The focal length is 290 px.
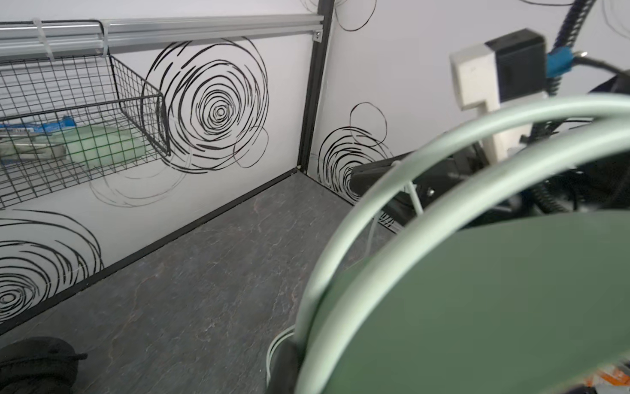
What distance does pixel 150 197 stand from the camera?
0.62 metres

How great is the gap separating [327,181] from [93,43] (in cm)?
70.8

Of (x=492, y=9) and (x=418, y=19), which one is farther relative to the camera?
(x=418, y=19)

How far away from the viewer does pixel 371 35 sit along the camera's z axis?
705mm

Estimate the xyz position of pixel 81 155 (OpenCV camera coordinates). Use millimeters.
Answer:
(-265, -44, 314)

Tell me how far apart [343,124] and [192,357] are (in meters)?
0.65

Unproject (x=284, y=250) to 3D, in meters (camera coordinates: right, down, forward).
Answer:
(-0.076, 0.121, 0.697)

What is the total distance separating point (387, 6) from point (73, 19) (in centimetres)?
60.0

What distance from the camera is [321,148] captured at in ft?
3.10

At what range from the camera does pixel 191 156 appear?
2.161 feet

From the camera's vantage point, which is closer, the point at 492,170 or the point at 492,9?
the point at 492,170

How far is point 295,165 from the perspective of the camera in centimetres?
99.1

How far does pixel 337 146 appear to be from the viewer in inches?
35.56

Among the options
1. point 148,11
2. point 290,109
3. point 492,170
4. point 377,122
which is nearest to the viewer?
point 492,170

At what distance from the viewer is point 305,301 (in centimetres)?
9.1

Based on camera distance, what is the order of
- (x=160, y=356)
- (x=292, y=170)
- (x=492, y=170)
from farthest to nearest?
(x=292, y=170) > (x=160, y=356) > (x=492, y=170)

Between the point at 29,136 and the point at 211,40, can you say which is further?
the point at 211,40

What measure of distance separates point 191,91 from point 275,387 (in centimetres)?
62.0

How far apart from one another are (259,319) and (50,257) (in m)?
0.41

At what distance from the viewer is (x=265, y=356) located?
513 mm

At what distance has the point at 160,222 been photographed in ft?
2.21

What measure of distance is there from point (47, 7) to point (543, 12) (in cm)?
76.4

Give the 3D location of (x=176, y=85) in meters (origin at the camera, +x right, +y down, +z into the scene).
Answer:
(-0.276, -0.206, 0.554)
